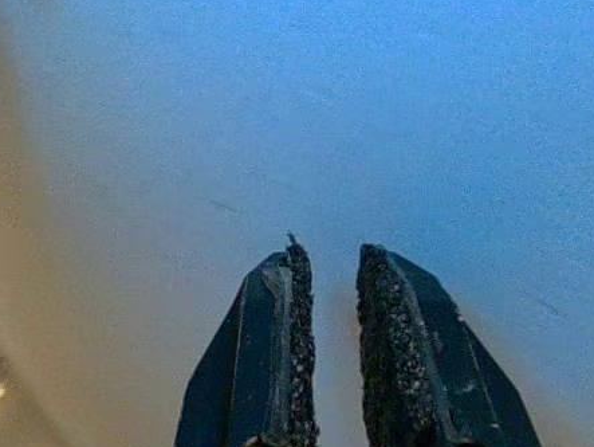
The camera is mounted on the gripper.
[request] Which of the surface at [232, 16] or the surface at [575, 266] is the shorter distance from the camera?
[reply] The surface at [575, 266].
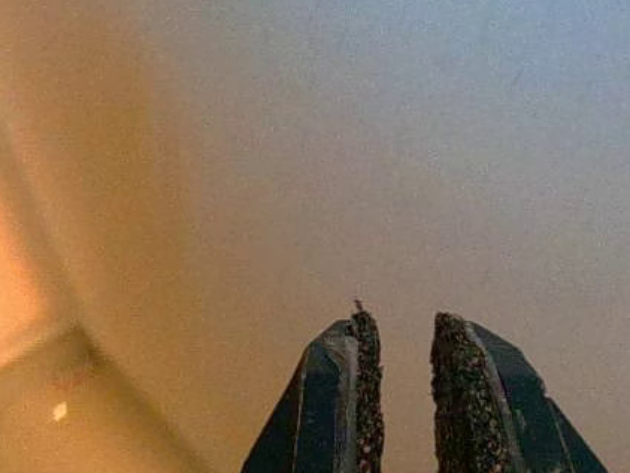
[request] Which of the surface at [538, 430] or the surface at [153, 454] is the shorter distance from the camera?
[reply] The surface at [538, 430].
